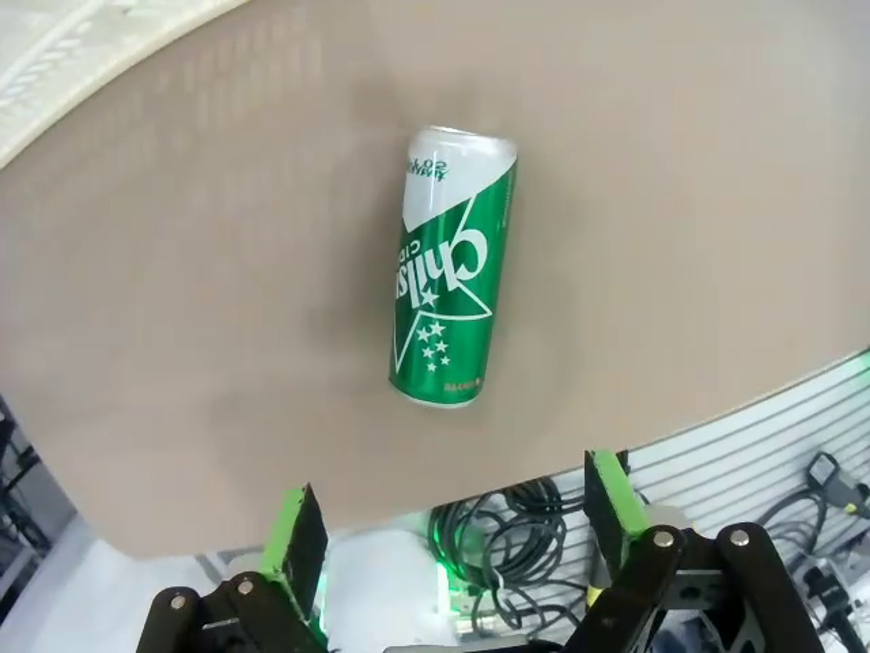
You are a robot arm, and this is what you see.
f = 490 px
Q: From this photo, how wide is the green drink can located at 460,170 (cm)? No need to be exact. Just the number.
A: 5
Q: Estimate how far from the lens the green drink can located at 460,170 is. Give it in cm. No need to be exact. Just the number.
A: 21
